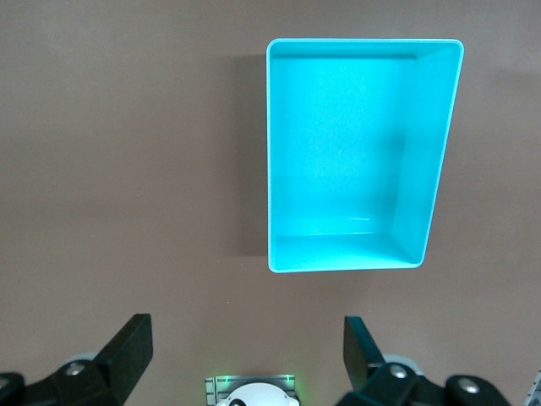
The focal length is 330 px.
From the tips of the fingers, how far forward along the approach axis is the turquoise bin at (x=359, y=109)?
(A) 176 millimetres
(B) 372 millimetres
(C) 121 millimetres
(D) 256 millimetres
(B) 372 millimetres
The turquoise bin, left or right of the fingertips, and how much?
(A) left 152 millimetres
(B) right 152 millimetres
(B) right 152 millimetres
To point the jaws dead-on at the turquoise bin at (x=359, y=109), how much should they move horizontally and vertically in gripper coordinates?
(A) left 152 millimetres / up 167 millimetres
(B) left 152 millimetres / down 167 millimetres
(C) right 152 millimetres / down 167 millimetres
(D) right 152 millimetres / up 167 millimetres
(D) right 152 millimetres / up 167 millimetres
